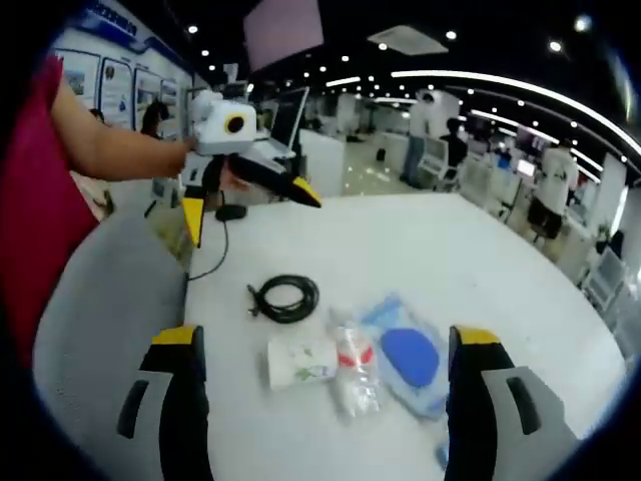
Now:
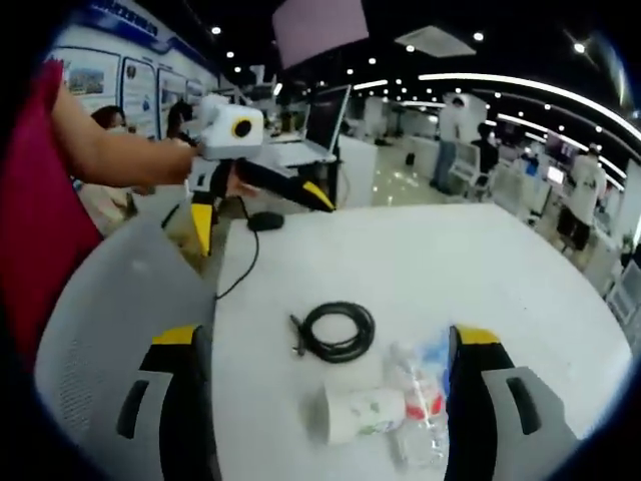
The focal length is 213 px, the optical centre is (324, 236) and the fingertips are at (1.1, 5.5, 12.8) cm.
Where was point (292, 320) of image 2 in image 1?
[249, 289]
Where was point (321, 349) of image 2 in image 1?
[271, 311]
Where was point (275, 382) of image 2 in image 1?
[232, 338]
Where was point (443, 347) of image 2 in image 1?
[380, 313]
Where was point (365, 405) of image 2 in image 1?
[300, 350]
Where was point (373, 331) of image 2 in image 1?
[317, 297]
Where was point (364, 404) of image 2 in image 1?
[299, 349]
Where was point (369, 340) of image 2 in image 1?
[313, 305]
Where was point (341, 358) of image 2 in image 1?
[288, 319]
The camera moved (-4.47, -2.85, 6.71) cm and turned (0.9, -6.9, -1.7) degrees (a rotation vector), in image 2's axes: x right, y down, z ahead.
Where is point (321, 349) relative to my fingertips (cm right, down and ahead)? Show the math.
Match in image 1: (271, 311)
Lens distortion: too large to triangulate
Depth by eye ≈ 25.3 cm
Right of the camera ≈ -0.5 cm
Down from the camera ≈ 14.8 cm
Offset = (right, down, depth) - fingertips = (-0.5, 14.8, 25.3) - (1.1, 5.5, 12.8) = (-1.6, 9.3, 12.5) cm
Is that point where the fingertips would close? no
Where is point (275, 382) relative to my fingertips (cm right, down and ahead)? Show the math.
Match in image 1: (232, 338)
Lens distortion: too large to triangulate
Depth by eye ≈ 21.7 cm
Right of the camera ≈ -6.1 cm
Down from the camera ≈ 18.3 cm
Offset = (right, down, depth) - fingertips = (-6.1, 18.3, 21.7) - (1.1, 5.5, 12.8) = (-7.2, 12.8, 8.9) cm
Is that point where the fingertips would close? no
